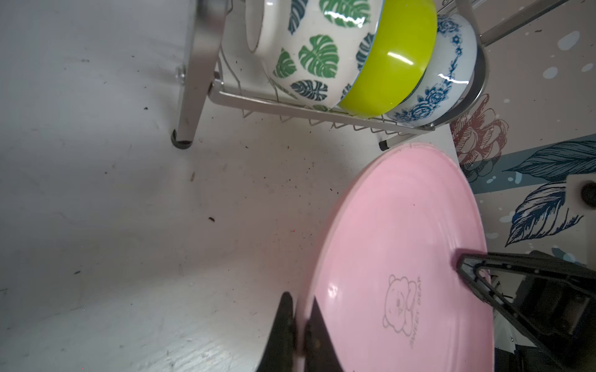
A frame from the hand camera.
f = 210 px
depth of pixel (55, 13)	147 mm
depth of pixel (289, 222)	225 mm
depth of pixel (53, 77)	140 mm
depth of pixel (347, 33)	120 mm
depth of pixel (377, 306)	125 mm
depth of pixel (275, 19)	123 mm
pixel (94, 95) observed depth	151 mm
